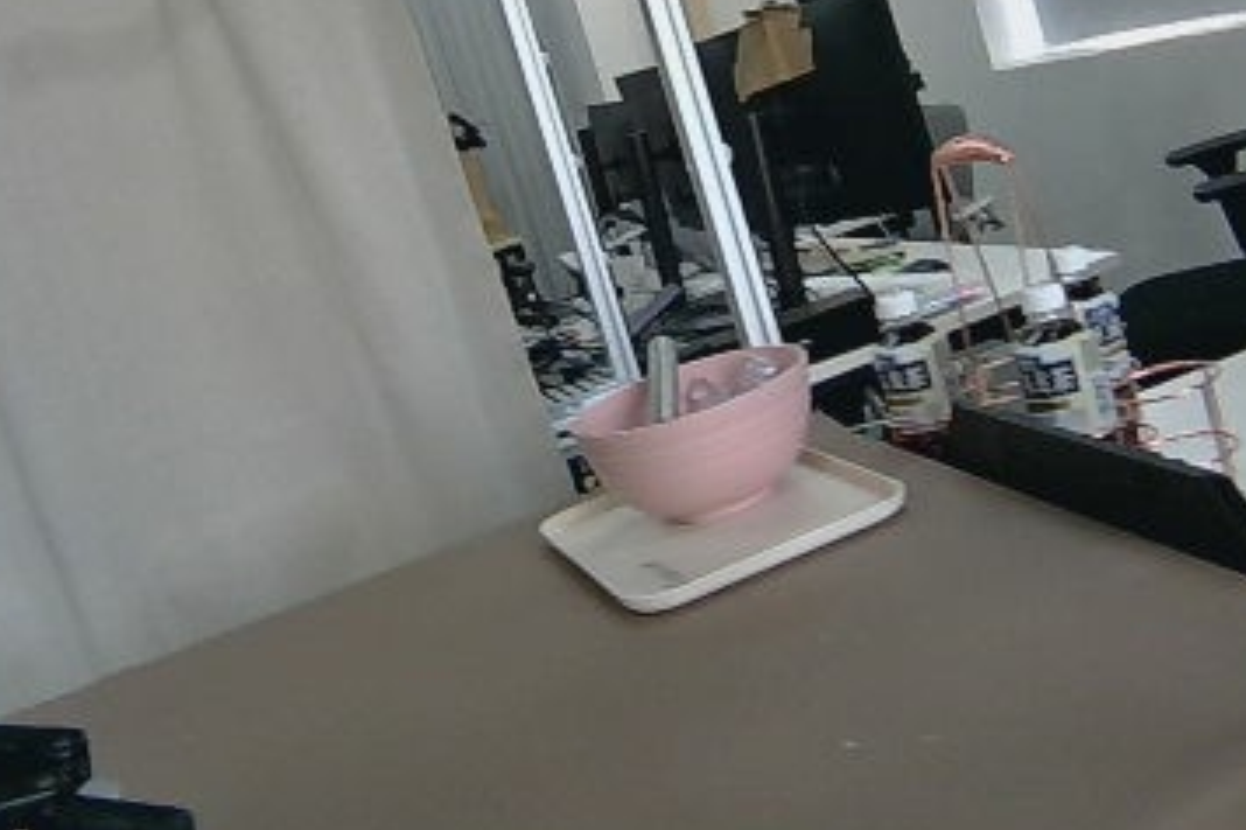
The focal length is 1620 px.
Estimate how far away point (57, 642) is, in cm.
188.6
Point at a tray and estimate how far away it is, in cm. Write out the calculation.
Location: (659, 565)
Endpoints: (580, 563), (901, 494)
Size in pixels = sqrt((901 - 580)**2 + (563 - 494)**2) = 328 px
Actual size ~ 25.5 cm
Depth = focal length * actual size / size in pixels = 1620 * 25.5 / 328 = 125.9 cm
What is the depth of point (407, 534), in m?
1.983
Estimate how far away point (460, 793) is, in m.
0.910
